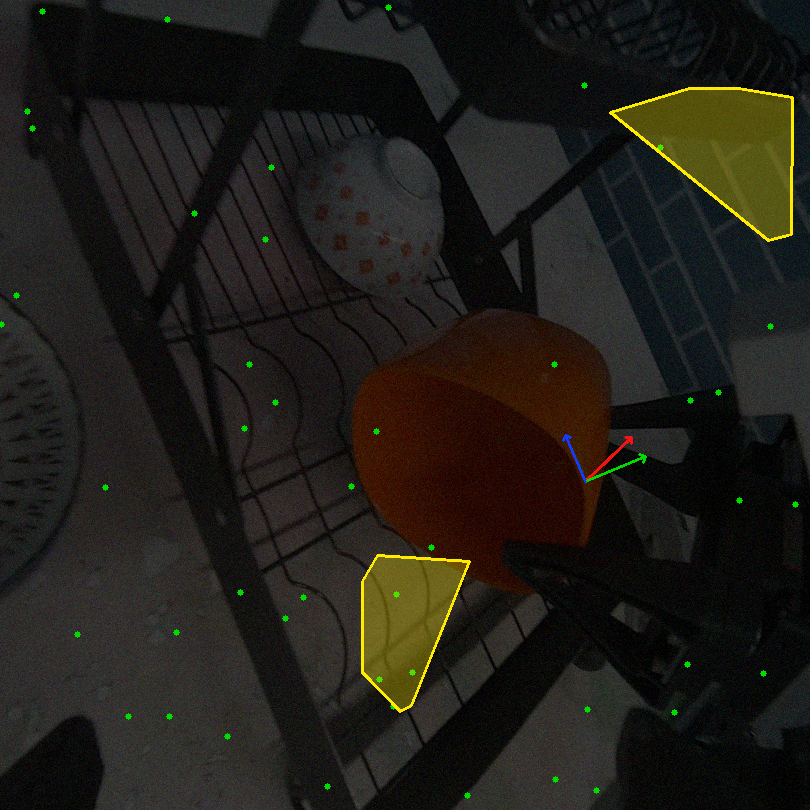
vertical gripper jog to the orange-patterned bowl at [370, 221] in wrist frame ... up 4.5 cm
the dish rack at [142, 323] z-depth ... 24.9 cm
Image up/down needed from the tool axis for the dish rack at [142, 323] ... up
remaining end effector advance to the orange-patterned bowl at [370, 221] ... 31.1 cm
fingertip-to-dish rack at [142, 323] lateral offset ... left 9.6 cm
